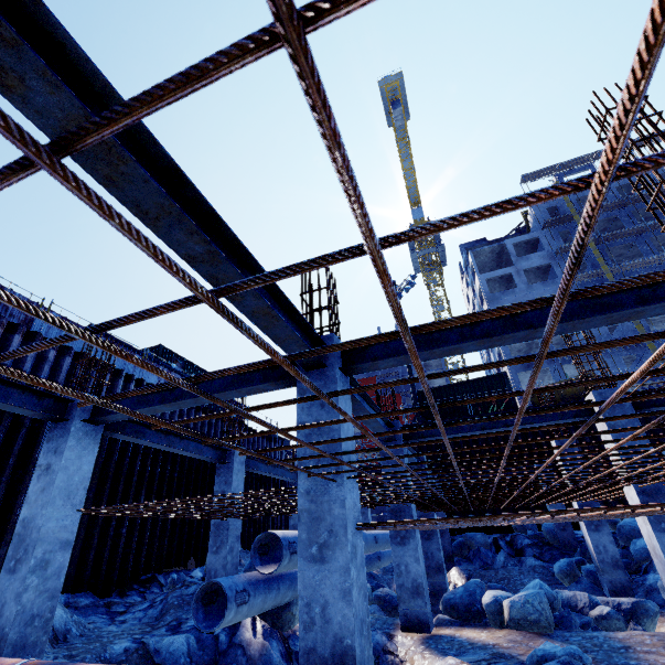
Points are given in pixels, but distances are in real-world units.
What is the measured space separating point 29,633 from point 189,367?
19.7m

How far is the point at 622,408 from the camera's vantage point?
772 cm

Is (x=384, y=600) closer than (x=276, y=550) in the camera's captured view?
No

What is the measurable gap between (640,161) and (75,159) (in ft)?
8.83

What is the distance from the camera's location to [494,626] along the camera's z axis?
700cm

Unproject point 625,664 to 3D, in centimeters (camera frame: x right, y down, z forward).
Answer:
(409, 464, 489)

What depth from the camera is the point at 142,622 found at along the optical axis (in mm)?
8271

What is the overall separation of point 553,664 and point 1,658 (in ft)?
21.2

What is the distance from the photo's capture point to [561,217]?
40.6m

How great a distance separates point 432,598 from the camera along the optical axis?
11.2 metres

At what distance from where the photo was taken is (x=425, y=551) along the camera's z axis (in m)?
11.9

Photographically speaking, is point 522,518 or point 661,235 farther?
point 661,235

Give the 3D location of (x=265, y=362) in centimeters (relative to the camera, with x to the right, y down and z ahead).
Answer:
(-27, 12, 139)

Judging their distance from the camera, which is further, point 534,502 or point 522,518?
point 534,502

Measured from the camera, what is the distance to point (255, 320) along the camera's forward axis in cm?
379

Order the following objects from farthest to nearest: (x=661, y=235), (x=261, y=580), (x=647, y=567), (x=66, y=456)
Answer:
(x=661, y=235), (x=647, y=567), (x=261, y=580), (x=66, y=456)

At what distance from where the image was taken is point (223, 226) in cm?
312

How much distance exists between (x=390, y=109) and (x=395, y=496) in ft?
187

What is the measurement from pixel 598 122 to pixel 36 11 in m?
7.08

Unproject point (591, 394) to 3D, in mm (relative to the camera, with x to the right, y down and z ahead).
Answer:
(5876, 1413, 8093)

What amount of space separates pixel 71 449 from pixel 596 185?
7.75 meters

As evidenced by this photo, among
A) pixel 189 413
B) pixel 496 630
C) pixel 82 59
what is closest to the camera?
pixel 82 59

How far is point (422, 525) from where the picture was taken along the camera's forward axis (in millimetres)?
4374
